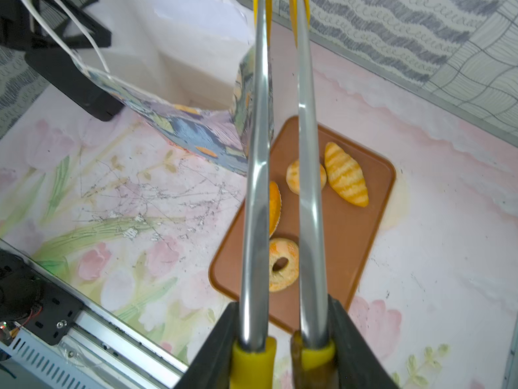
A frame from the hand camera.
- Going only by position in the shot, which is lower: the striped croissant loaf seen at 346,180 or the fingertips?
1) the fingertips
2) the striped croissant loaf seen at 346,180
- 1
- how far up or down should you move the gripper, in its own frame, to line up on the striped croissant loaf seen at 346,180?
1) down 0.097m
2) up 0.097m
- 1
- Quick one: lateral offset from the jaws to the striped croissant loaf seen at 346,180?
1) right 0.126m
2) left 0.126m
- 1
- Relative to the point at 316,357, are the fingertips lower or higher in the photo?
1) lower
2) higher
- 2
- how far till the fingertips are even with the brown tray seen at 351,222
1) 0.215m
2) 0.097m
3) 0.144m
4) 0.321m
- 4
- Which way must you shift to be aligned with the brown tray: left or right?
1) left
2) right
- 2
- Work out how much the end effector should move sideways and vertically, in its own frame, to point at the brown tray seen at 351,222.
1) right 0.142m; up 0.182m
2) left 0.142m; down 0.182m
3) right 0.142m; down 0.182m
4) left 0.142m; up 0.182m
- 3
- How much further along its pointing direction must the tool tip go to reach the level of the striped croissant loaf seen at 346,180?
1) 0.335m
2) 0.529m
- 1
